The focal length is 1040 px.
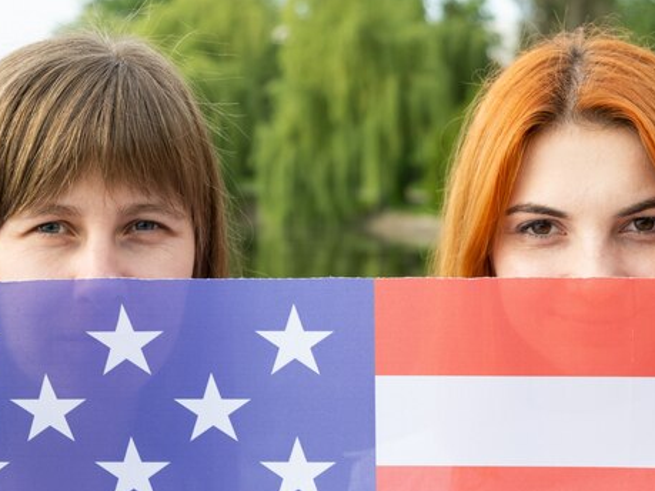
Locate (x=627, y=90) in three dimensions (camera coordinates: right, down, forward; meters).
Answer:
(0.59, -0.31, 2.04)

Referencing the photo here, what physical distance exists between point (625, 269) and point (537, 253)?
16cm

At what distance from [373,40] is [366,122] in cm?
150

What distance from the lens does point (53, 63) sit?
207 centimetres

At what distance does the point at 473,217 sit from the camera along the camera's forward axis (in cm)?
209

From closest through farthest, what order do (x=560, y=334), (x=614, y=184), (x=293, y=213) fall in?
(x=560, y=334) → (x=614, y=184) → (x=293, y=213)

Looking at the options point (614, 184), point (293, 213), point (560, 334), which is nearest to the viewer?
point (560, 334)

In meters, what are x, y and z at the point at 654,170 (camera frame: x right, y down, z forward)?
(0.62, -0.14, 1.95)

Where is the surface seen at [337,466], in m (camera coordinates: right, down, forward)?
(0.01, 0.31, 1.46)

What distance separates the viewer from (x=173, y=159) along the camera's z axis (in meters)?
2.03

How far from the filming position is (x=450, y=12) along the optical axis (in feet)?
67.0

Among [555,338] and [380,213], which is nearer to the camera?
[555,338]

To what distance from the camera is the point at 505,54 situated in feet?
64.4

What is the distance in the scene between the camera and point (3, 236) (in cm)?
193

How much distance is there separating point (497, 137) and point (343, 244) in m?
17.6

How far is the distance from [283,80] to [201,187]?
18201mm

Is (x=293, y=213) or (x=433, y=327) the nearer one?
(x=433, y=327)

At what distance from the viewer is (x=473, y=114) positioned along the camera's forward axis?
2.59m

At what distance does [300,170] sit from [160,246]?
1652cm

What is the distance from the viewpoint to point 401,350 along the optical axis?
57.4 inches

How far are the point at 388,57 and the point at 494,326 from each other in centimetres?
1761

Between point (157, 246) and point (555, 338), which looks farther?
point (157, 246)

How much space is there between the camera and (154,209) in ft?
6.37
